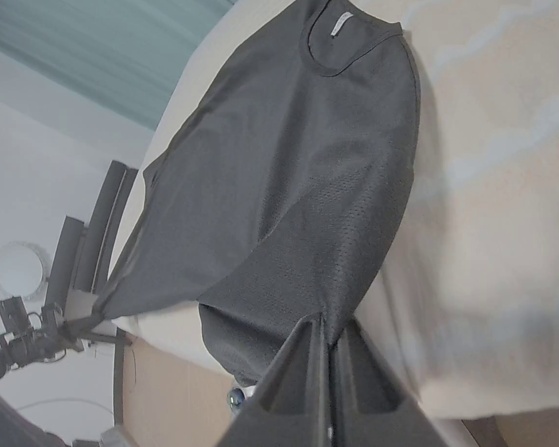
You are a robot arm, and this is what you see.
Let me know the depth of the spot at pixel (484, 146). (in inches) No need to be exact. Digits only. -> 4
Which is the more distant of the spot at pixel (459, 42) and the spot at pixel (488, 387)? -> spot at pixel (459, 42)
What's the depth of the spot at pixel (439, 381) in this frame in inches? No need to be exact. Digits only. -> 4
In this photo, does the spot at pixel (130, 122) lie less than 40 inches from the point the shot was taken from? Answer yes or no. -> No
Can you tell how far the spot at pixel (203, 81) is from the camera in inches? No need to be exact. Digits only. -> 25
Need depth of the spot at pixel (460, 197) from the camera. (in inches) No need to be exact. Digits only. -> 4
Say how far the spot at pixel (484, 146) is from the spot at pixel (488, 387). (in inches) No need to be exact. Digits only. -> 4
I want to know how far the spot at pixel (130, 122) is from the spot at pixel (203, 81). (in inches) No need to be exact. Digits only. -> 89
